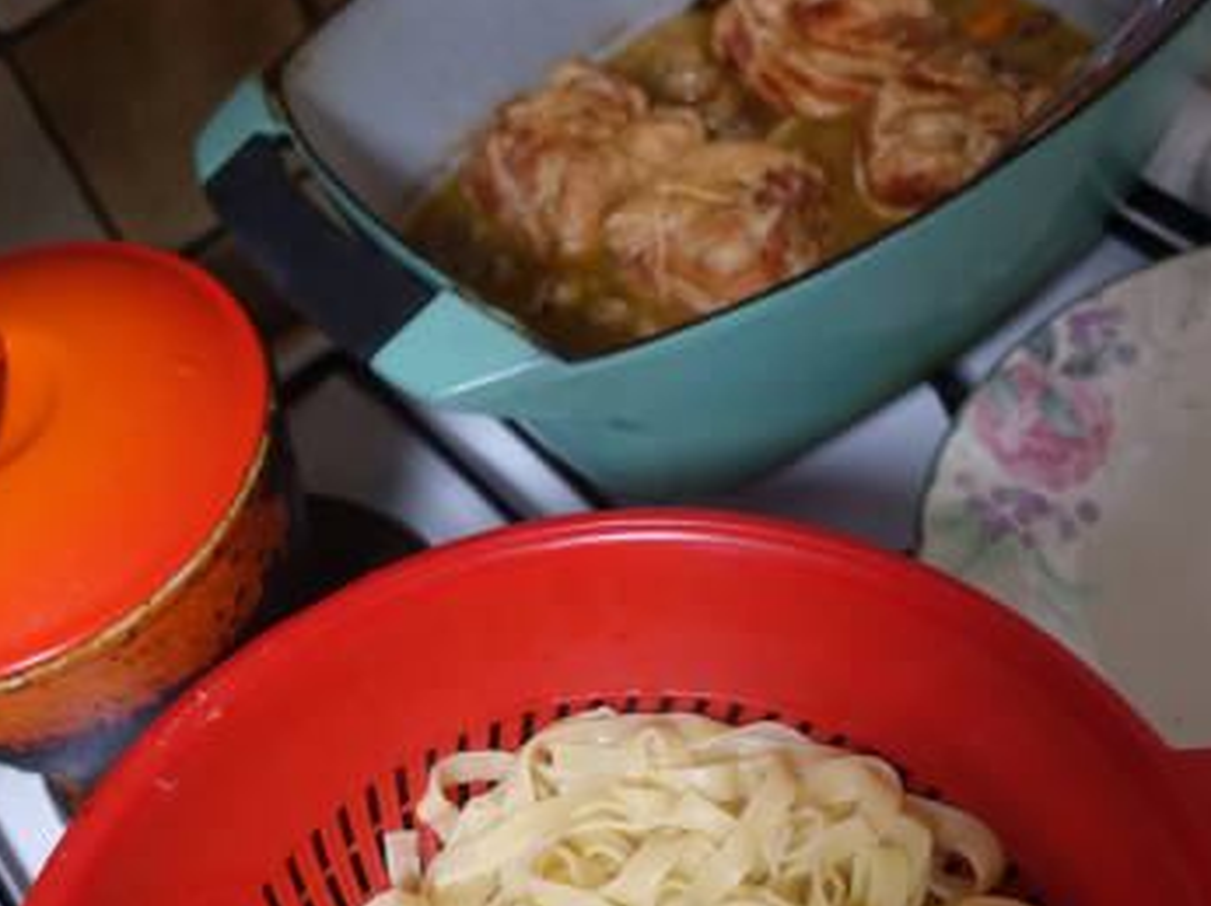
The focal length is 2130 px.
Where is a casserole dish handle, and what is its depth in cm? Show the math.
Location: (344, 260)
Edges: (201, 131), (481, 390)
Apparent size = sqrt((481 - 201)**2 + (390 - 131)**2) = 381 px
True size ~ 10.0 cm
Depth = focal length * true size / apparent size = 2130 * 10.0 / 381 = 55.9 cm
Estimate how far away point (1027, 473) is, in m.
0.615
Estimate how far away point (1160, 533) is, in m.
0.618
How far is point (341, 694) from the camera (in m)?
0.525
